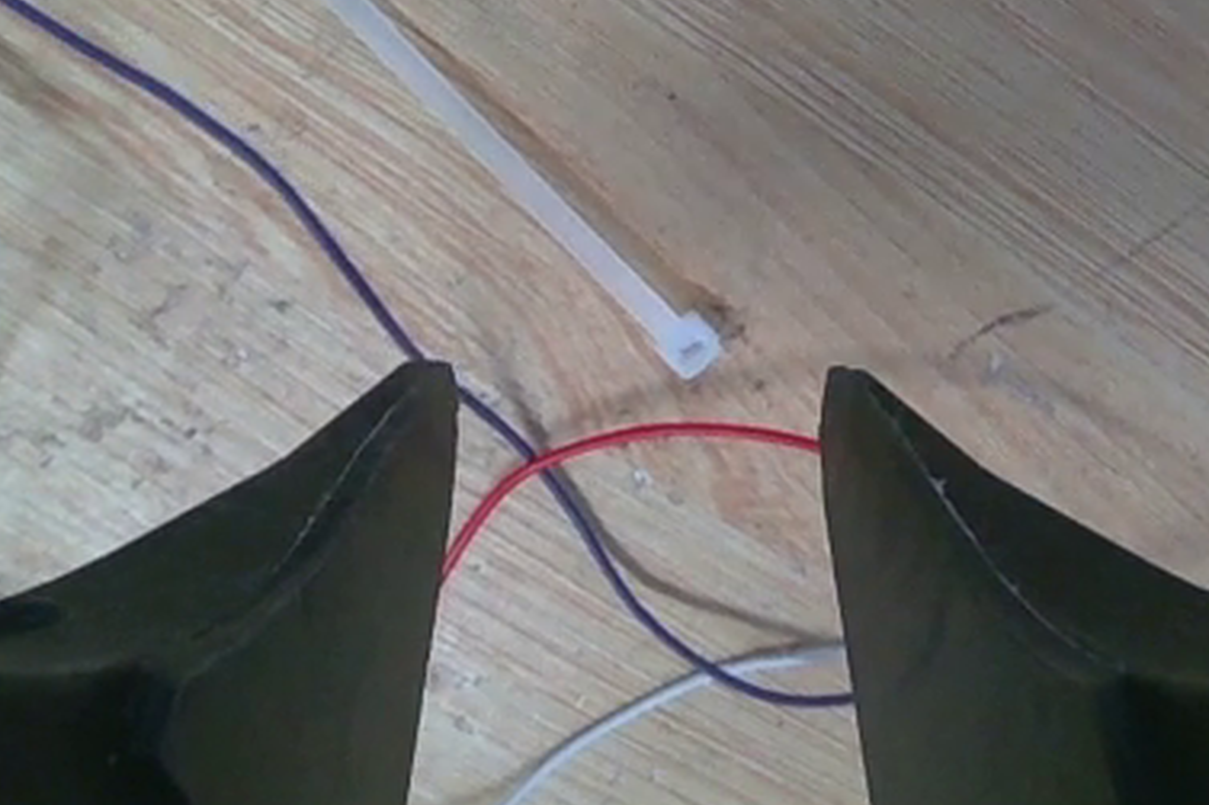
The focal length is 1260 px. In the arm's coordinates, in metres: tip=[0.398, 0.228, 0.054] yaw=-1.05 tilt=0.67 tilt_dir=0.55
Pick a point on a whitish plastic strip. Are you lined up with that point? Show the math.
Whitish plastic strip: at (684, 341)
Spot straight below the gripper: (642, 315)
Error right in the image ≈ 0.006 m
Error up in the image ≈ -0.003 m
Image right, in the arm's axes = (cos(yaw), sin(yaw)) = (cos(-1.05), sin(-1.05)) = (0.498, -0.867)
Image up, in the arm's axes = (-sin(yaw), cos(yaw)) = (0.867, 0.498)
Move = error right × image right + error up × image up = 0.006 × (0.498, -0.867) + (-0.003) × (0.867, 0.498) = (0.000, -0.007) m
Goal = tip + move = (0.398, 0.228) + (0.000, -0.007) = (0.398, 0.221) m
Distance to move = √(0.000² + (-0.007)²) = 0.007 m
Lined up (within 0.02 m)? 0.007 < 0.02, so yes
